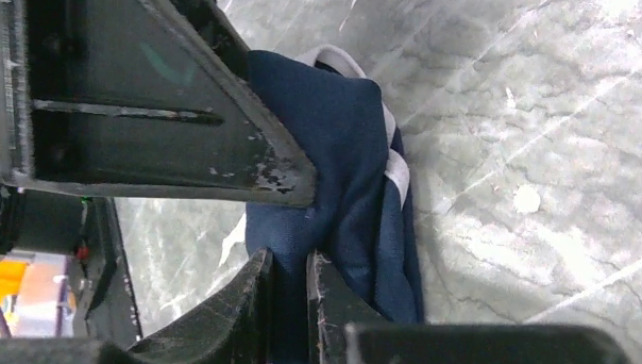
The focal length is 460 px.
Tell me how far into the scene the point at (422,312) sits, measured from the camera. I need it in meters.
0.138
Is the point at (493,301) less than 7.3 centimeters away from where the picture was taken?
no
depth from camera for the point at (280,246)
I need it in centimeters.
14.3
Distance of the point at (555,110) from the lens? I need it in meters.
0.121
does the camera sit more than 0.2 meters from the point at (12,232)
yes
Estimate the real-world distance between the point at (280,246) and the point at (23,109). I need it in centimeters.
7.9
